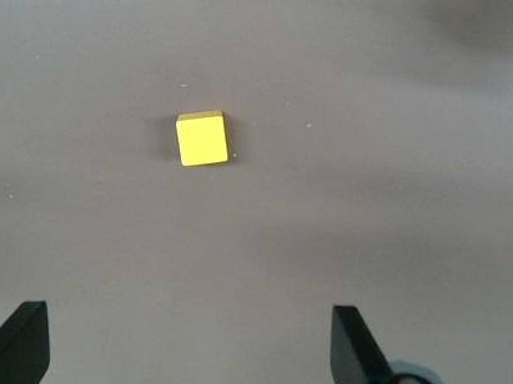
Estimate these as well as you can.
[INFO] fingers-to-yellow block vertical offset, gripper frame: Up: 3 cm.
